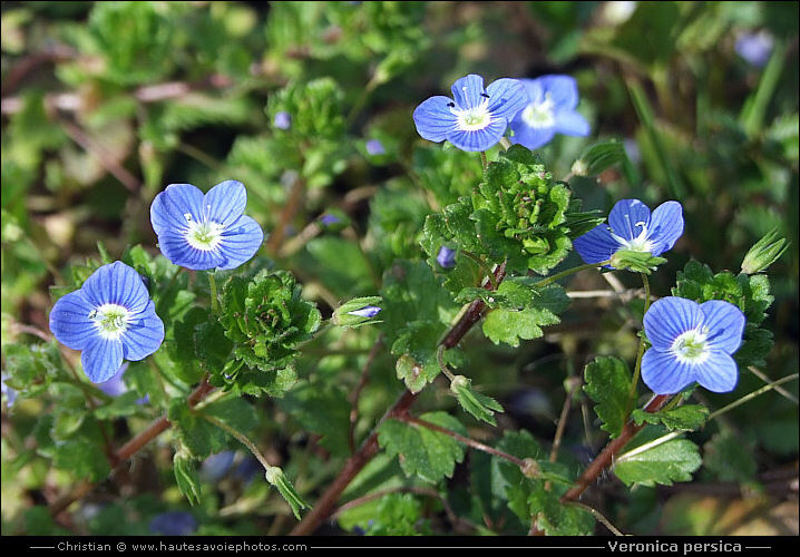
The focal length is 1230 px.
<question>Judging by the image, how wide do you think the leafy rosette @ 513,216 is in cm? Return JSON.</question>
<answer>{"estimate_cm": 1.6}</answer>
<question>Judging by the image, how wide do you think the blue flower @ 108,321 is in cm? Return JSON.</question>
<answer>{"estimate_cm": 1.1}</answer>
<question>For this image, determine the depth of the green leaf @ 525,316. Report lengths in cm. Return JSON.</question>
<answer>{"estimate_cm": 11.8}</answer>
